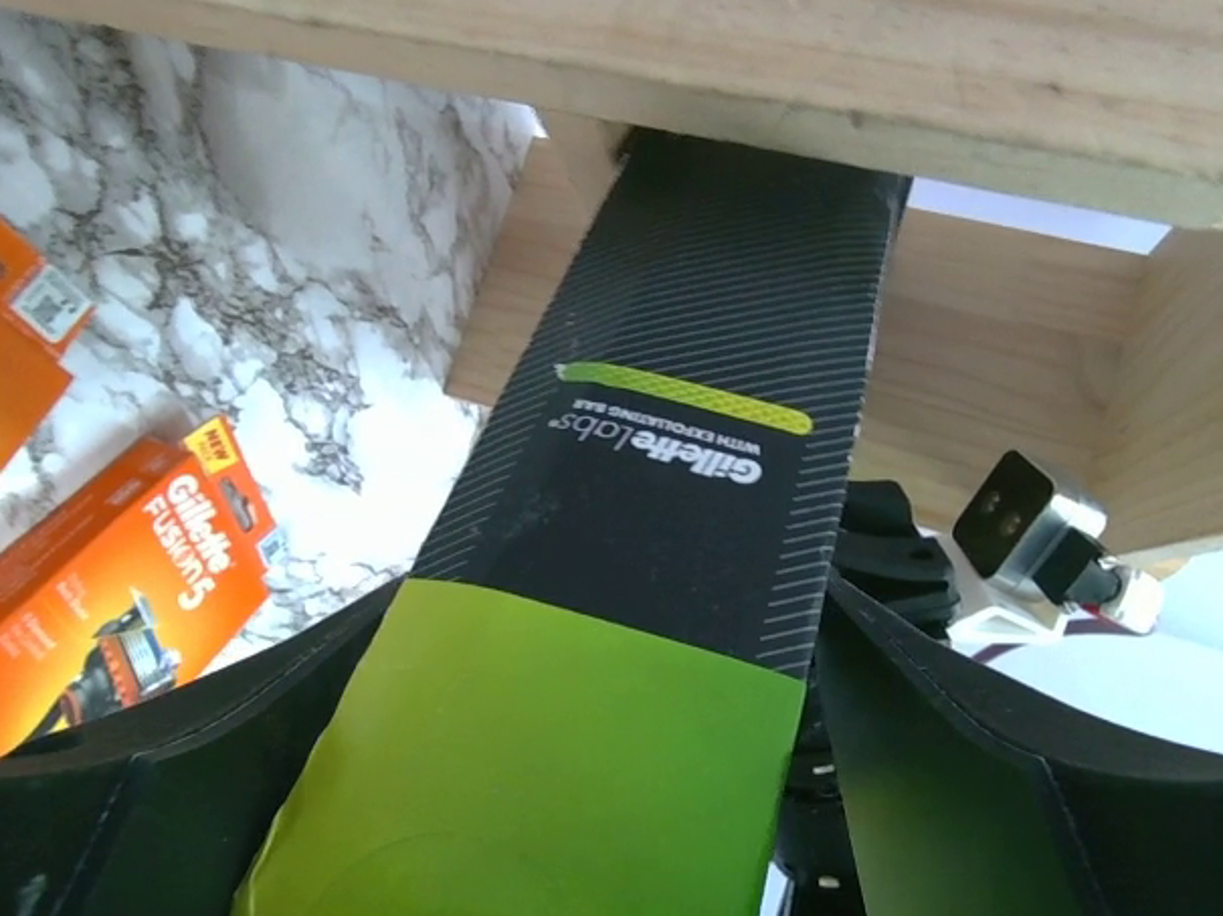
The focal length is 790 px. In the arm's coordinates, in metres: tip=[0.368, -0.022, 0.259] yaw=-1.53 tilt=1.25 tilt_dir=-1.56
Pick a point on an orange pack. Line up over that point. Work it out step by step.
Orange pack: at (136, 577)
Going straight down, the gripper lands: left of the picture
Error right in the picture ~ 0.021 m
Error up in the picture ~ -0.138 m
Picture right, in the arm's axes = (cos(yaw), sin(yaw)) = (cos(-1.53), sin(-1.53)) = (0.041, -0.999)
Picture up, in the arm's axes = (-sin(yaw), cos(yaw)) = (0.999, 0.041)
Move = error right * picture right + error up * picture up = 0.021 * (0.041, -0.999) + (-0.138) * (0.999, 0.041) = (-0.137, -0.027) m
Target = tip + move = (0.368, -0.022) + (-0.137, -0.027) = (0.231, -0.049) m
Length of the move = sqrt((-0.137)**2 + (-0.027)**2) = 0.140 m
Lined up before the move (within 0.02 m)? 0.140 >= 0.02, so no
